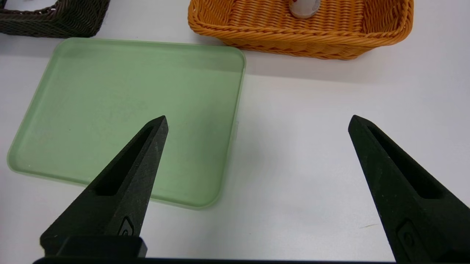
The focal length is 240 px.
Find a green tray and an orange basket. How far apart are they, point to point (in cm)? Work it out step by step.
Green tray: pixel (118, 83), depth ≈ 43.0 cm
Orange basket: pixel (354, 26), depth ≈ 39.4 cm
Gap across the image ≈ 42.1 cm
Depth gap = 43.0 − 39.4 = 3.6 cm
Distance = √(gap across the image² + depth gap²) = √(42.1² + 3.6²) = 42.3 cm
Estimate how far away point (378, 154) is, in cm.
9.2
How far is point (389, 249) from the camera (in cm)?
29.5
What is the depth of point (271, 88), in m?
0.388
